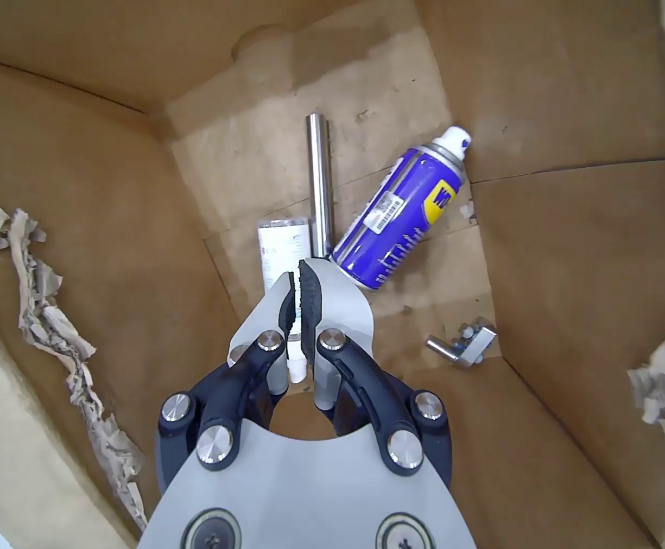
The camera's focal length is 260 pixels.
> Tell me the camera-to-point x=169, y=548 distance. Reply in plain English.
I'd say 6.1 cm.
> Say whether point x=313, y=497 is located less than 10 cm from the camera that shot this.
Yes.
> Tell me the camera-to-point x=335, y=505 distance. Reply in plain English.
About 7.1 cm from the camera.
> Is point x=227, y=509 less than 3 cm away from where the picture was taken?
No.
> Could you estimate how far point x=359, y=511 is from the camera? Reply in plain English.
Close to 7.0 cm.
